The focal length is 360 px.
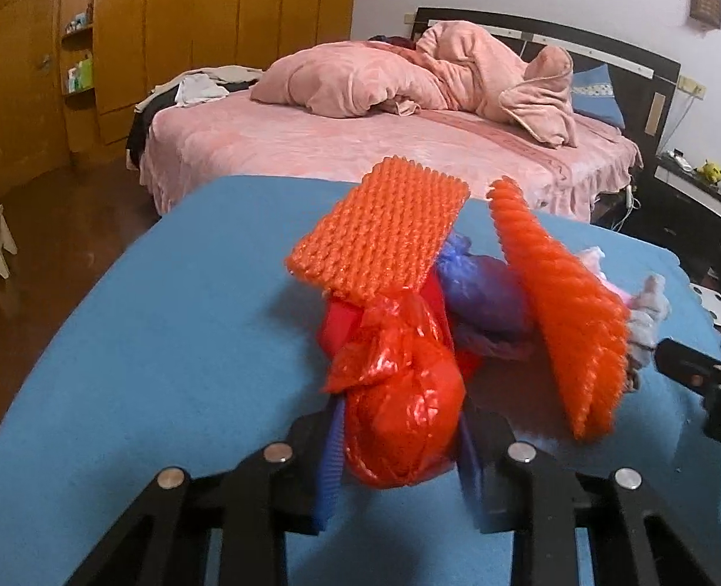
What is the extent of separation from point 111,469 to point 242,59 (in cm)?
318.8

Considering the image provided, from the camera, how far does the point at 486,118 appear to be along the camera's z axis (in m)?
1.016

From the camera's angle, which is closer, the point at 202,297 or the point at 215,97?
the point at 202,297

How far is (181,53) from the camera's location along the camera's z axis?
2.066 meters

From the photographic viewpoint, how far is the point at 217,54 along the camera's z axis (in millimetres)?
2261

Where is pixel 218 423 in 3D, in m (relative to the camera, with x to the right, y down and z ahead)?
(-0.073, 0.065, 0.165)

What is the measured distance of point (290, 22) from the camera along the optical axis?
2.464m

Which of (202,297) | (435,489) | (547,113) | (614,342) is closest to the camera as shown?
(614,342)

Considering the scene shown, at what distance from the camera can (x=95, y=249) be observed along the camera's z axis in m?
1.293

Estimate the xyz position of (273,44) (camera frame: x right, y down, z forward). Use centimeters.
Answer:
(-80.8, -212.1, 251.8)

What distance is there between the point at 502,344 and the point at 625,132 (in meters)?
2.103

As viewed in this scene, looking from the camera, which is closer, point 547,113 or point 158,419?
point 158,419

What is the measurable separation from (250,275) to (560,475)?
0.240 metres

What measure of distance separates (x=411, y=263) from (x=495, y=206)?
68 millimetres

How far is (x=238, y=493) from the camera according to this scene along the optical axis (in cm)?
6.3

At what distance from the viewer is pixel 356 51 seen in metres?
0.835

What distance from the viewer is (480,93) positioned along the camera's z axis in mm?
992

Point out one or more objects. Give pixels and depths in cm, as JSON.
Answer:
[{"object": "red bag", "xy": [401, 418], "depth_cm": 9.1}]
